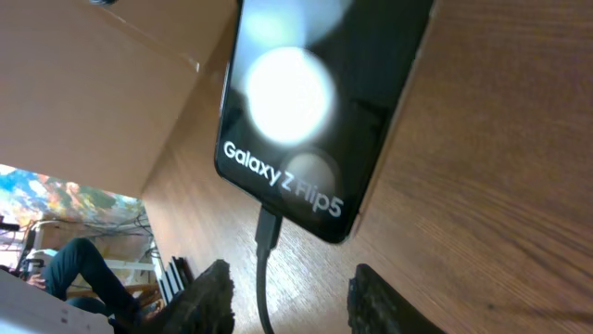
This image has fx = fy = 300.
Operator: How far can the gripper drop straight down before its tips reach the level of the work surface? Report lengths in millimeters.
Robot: 210 mm
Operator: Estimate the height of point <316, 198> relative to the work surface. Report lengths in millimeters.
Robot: 205 mm
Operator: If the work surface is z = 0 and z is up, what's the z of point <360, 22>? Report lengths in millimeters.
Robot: 225 mm
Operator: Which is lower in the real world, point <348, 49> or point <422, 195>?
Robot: point <422, 195>
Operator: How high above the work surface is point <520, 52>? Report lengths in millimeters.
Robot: 0 mm
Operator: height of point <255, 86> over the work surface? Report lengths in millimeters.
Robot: 228 mm
